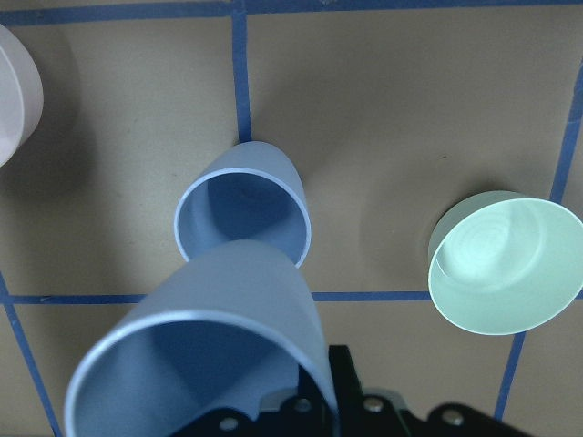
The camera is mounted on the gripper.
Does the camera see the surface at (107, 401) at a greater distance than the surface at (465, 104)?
no
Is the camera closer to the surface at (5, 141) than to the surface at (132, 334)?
no
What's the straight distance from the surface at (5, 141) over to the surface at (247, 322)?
~29.2 cm
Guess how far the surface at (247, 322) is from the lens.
~12.3 cm
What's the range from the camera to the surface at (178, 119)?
~31.4 cm
